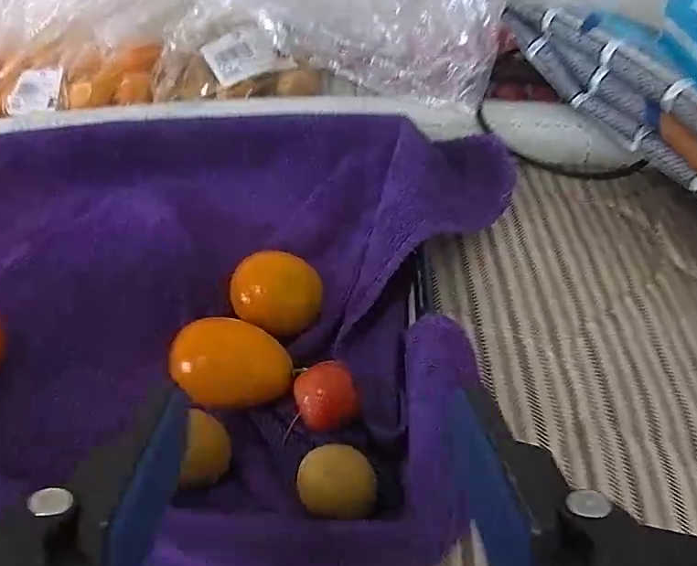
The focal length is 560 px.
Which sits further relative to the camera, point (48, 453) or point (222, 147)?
point (222, 147)

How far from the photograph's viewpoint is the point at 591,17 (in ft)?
0.883

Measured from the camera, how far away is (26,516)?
0.068m

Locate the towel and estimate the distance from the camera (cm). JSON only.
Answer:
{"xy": [126, 222], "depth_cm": 26.7}

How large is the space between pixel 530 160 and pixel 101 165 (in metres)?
0.229

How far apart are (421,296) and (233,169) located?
13.1 cm

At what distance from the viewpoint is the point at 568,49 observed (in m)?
0.275

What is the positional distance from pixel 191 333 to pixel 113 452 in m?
0.103

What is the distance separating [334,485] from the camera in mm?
158

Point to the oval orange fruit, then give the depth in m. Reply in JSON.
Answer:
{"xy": [231, 361], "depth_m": 0.181}

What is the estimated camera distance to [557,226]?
27.1 centimetres

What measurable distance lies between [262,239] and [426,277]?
8.6cm

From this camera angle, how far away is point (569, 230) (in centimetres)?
26.8

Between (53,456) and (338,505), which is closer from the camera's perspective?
(338,505)

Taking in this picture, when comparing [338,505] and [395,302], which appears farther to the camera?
[395,302]

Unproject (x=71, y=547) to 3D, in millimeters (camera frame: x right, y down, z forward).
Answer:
(-39, 38, 67)

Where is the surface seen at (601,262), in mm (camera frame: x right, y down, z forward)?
(122, -8, 252)

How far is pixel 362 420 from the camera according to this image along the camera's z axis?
18.7 cm

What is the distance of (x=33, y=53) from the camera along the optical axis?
362mm
